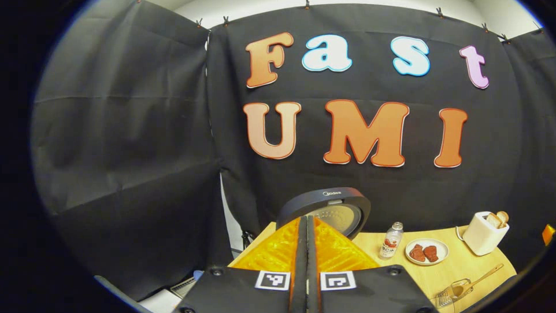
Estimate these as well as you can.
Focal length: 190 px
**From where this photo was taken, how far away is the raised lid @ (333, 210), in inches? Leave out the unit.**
15.6

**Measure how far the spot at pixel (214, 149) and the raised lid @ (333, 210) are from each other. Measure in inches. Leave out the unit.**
34.2

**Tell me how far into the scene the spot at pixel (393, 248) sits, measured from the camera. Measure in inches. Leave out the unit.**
20.1

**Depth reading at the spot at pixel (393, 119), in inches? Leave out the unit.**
25.7

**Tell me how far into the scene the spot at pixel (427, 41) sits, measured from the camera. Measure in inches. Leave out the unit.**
19.1

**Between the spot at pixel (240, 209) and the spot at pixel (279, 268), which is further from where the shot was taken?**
spot at pixel (240, 209)

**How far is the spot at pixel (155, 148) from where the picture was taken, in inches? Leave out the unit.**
27.3

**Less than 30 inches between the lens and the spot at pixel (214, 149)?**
Nope

